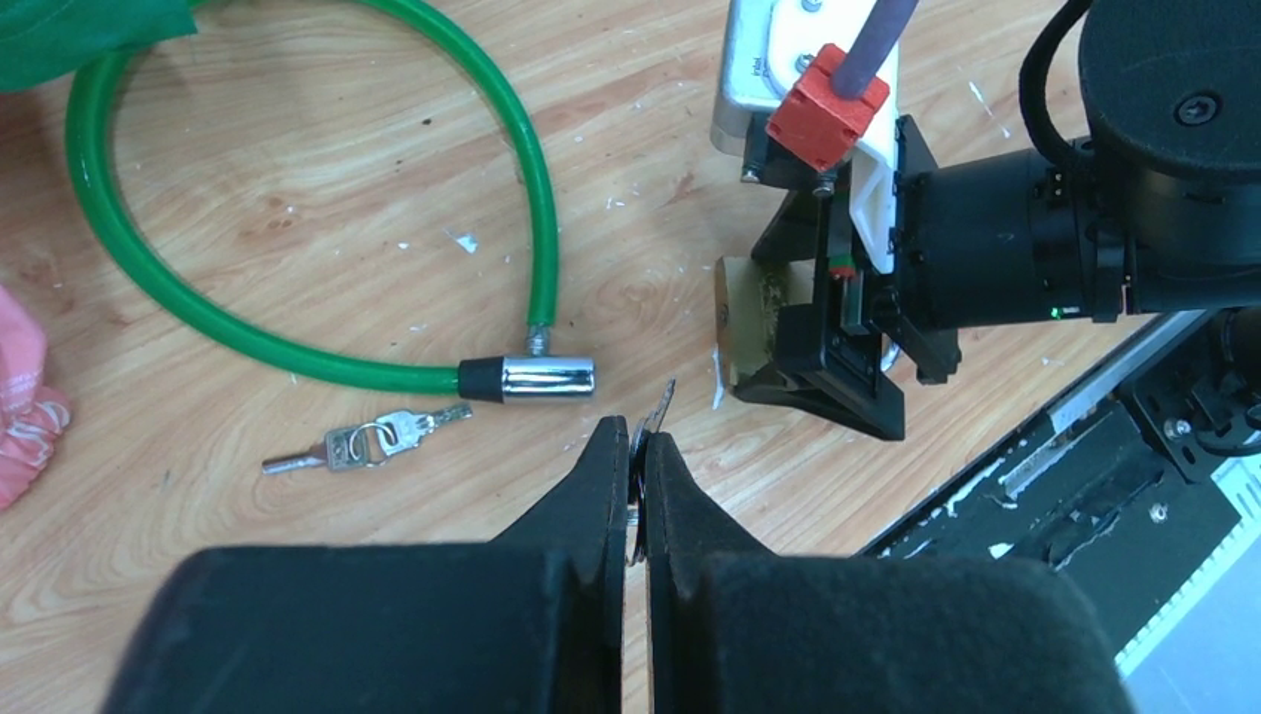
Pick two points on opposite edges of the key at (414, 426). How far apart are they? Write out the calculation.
Physical size ≈ 4.0 cm
Edge pixels: (378, 439), (469, 407)
Size in pixels = sqrt((469 - 378)^2 + (439 - 407)^2) = 96 px
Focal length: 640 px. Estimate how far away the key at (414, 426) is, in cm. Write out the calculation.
Distance = focal length * physical size / size in pixels = 640 * 4.0 / 96 = 26.7 cm
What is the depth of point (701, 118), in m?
0.35
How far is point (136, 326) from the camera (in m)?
0.26
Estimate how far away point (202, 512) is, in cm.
25.3
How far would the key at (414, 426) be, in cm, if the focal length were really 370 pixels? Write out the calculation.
Distance = focal length * physical size / size in pixels = 370 * 4.0 / 96 = 15.4 cm
